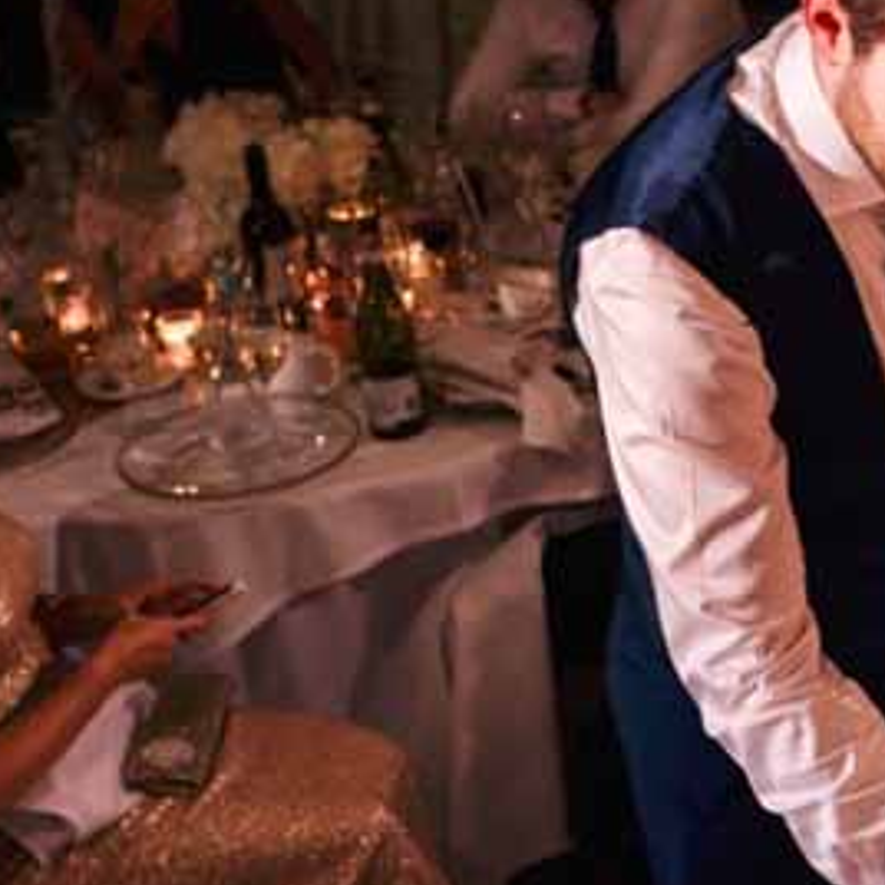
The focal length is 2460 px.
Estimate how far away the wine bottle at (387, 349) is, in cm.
339.8
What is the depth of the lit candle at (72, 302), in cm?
352.7
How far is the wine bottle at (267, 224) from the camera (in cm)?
374.0
